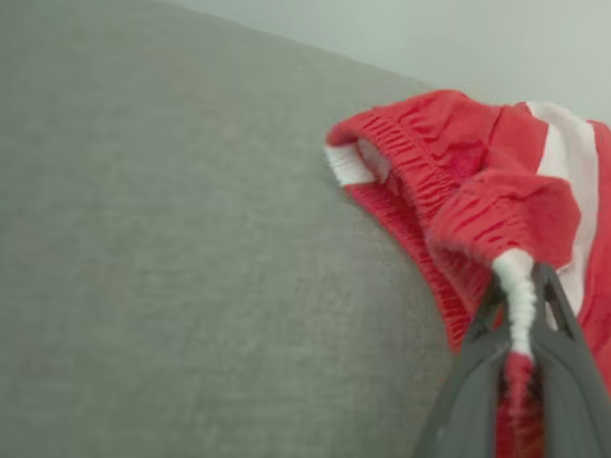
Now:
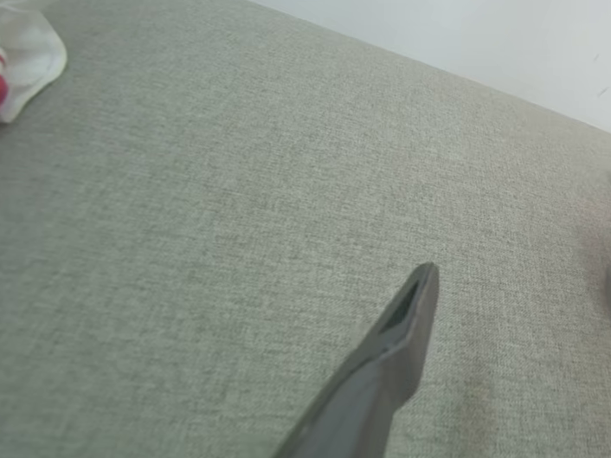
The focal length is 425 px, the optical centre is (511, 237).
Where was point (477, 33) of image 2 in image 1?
[425, 17]
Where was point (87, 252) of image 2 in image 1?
out of view
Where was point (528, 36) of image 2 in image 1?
[486, 22]
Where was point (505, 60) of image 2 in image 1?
[460, 49]
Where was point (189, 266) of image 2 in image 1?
out of view
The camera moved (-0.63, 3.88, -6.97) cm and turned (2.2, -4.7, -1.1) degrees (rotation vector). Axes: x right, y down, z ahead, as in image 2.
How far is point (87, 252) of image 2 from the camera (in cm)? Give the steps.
Match in image 1: out of view, so can't triangulate
Depth ≈ 12.1 cm
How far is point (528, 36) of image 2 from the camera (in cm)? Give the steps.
Match in image 1: (486, 22)
Lens distortion: small
With the camera's turn undone = (486, 22) rotated by (-2.2, 4.7, 1.1) degrees = (525, 42)
Shift in y = 42 − 36 = 6 px, too small to triangulate
Depth ≈ 51.4 cm
